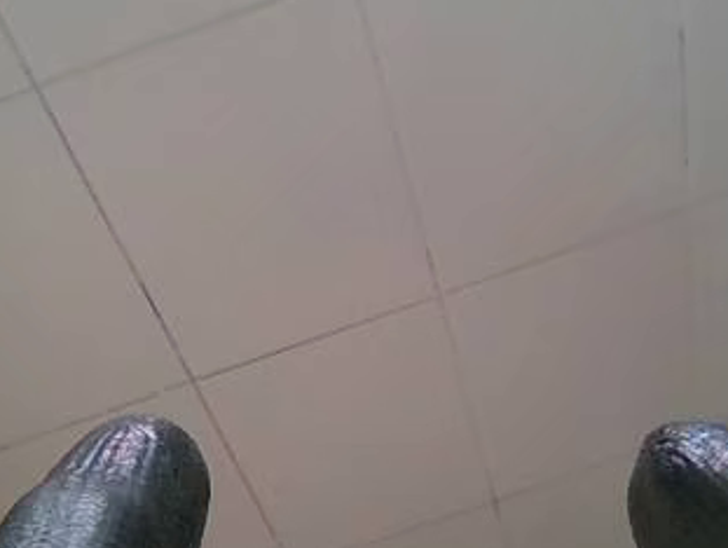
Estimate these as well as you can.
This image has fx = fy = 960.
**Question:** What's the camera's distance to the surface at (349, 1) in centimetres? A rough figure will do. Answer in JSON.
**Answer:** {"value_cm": 58}

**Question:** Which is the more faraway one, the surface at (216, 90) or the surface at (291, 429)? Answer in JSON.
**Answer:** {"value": "surface at (291, 429)"}

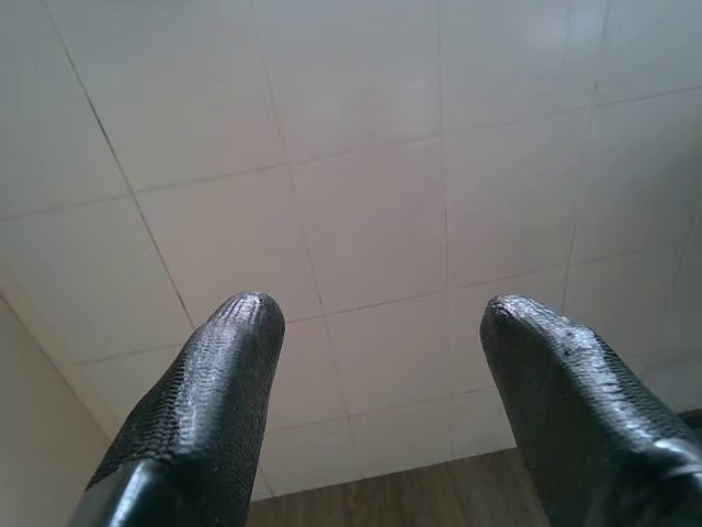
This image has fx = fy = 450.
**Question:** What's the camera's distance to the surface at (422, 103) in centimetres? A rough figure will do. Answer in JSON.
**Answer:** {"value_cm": 54}

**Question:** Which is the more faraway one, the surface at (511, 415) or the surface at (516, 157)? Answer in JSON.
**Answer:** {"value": "surface at (516, 157)"}

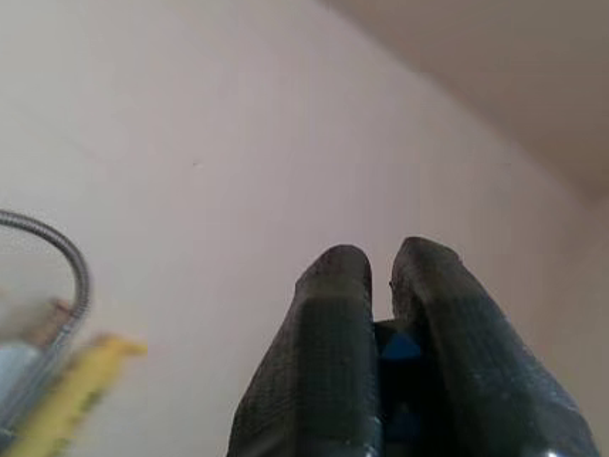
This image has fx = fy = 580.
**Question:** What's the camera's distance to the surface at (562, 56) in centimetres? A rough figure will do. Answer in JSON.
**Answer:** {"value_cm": 82}

